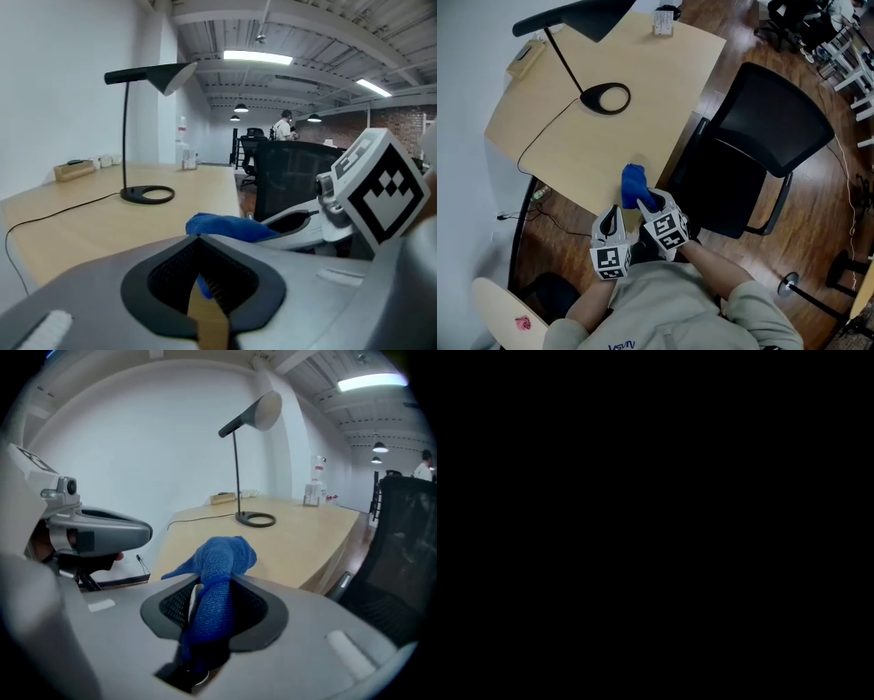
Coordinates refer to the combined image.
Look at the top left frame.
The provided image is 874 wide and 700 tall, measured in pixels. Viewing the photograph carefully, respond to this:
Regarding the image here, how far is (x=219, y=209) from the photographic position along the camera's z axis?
42.7cm

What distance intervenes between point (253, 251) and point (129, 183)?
2.149 feet

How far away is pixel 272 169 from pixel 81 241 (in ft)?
2.407

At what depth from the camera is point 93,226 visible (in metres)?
0.244

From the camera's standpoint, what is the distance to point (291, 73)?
2.846 metres

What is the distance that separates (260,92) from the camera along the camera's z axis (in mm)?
4230

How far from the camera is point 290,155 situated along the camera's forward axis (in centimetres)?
64.5

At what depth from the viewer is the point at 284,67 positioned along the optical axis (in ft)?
9.165

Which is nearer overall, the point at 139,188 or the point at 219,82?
the point at 139,188

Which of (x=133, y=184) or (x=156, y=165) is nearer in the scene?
(x=133, y=184)

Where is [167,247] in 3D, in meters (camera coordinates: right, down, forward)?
(-0.034, 0.051, 0.082)

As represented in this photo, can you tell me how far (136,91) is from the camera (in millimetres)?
1130

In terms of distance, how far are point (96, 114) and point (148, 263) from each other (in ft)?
3.988

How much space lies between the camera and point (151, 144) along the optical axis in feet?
4.271

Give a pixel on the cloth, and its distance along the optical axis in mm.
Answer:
(230, 228), 163 mm

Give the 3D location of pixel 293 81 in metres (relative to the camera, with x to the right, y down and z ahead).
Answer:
(2.226, -2.588, 3.210)

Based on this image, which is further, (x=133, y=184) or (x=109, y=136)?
(x=109, y=136)

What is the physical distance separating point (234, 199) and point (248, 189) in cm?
239.4
